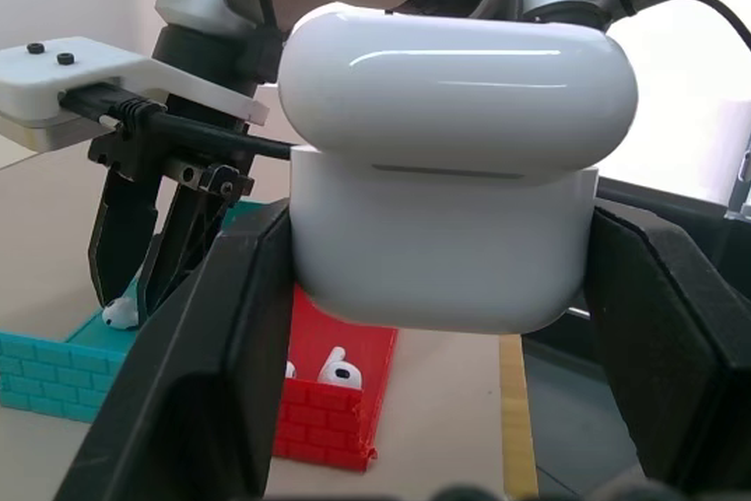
What would you say the width of the white case at x=445, y=186 is?
a: 0.048 meters
b: 0.079 meters
Answer:
a: 0.048 meters
